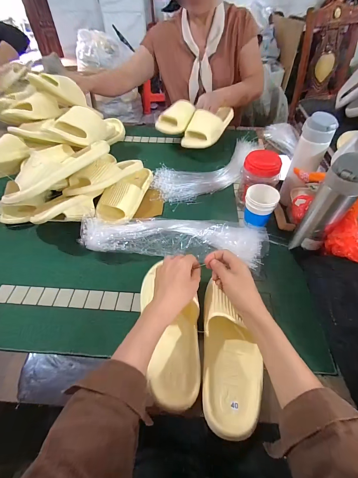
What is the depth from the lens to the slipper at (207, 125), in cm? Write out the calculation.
Edge pixels: (181, 146), (232, 109)
Physical size parallel to the image plane ≈ 21.5 cm
Size in the image = √((232 − 181)² + (146 − 109)²) = 63 px
Focal length ≈ 240 px
Distance = focal length × physical size ÷ size in the image = 240 × 21.5 ÷ 63 = 81.9 cm
